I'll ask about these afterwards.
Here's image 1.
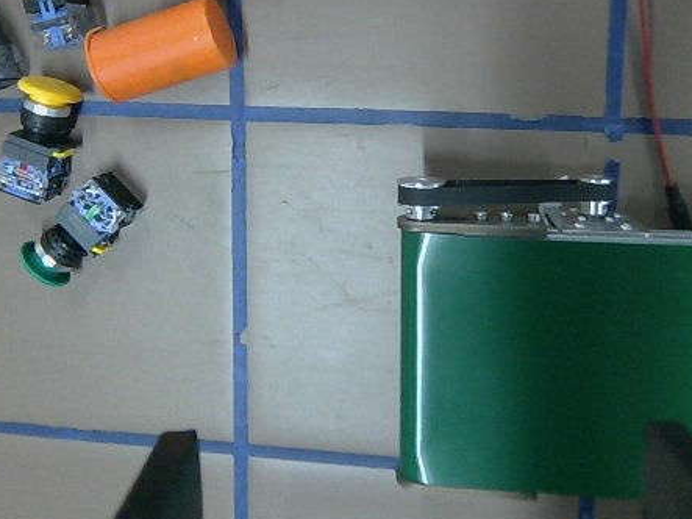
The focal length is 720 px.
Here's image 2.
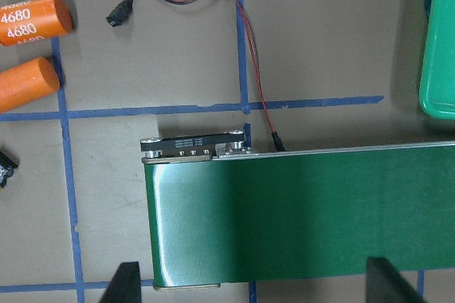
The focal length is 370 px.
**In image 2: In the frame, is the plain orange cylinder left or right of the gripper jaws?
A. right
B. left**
B

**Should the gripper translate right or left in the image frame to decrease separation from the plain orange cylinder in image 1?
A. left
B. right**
A

